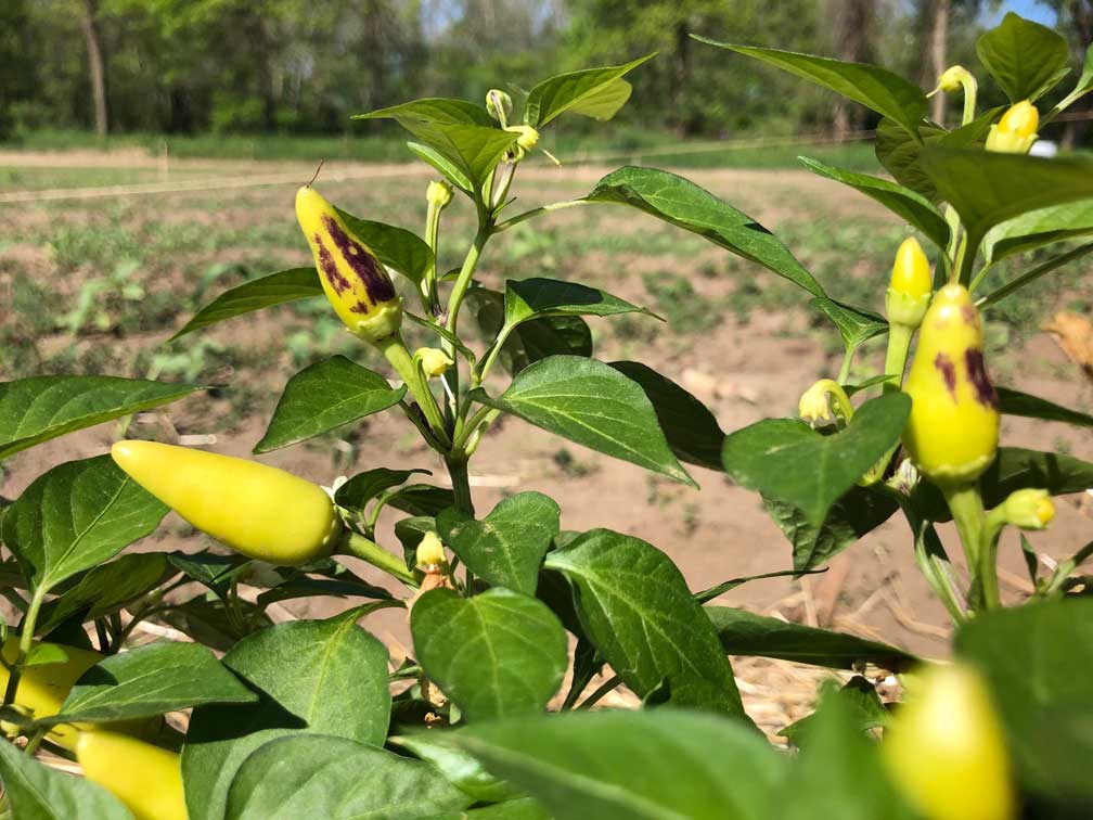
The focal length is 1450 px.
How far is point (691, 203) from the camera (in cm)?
39.6
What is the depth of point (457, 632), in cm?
34.2
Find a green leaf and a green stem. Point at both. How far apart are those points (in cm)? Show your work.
Green leaf: pixel (703, 218), depth ≈ 38.9 cm
Green stem: pixel (415, 384), depth ≈ 39.7 cm
Gap in the image plane ≈ 8.9 cm
Depth gap = 39.7 − 38.9 = 0.8 cm
Distance = √(gap in the image plane² + depth gap²) = √(8.9² + 0.8²) = 8.9 cm
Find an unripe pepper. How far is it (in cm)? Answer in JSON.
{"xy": [238, 500], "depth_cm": 35.3}
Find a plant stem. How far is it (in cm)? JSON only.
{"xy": [376, 556], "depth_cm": 39.1}
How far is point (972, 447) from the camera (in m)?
0.309
